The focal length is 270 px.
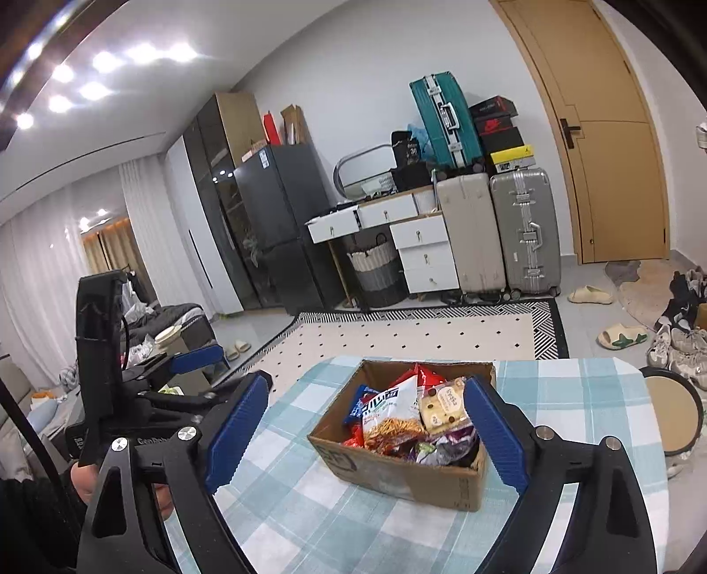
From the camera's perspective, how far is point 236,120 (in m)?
2.302

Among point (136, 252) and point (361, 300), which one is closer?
point (361, 300)

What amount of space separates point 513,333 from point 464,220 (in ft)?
2.465

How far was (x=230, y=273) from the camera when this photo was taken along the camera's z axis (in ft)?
10.633

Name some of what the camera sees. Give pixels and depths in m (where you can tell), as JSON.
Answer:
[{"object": "brown cardboard box", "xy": [398, 470], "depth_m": 0.259}, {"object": "pale biscuit pack", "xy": [442, 406], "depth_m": 0.299}, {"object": "round stool", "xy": [672, 415]}]

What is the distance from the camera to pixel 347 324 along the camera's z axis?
2148 millimetres

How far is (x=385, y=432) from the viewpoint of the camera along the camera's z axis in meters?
0.282

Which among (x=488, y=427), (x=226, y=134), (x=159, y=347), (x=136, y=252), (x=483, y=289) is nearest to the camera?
(x=488, y=427)

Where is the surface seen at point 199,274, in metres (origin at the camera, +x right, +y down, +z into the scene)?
(-2.529, -0.461, 3.543)

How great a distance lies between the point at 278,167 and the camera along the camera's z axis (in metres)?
2.086

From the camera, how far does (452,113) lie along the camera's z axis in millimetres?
1298

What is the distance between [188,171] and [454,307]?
12.164ft

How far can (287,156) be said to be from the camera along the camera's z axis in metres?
2.164

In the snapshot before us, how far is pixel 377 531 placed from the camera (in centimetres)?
26.3

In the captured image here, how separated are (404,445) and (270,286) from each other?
116.31 inches

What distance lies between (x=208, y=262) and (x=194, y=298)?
0.686 metres

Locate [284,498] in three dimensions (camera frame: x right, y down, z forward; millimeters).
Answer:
(-134, 316, 345)

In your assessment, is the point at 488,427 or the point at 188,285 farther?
the point at 188,285
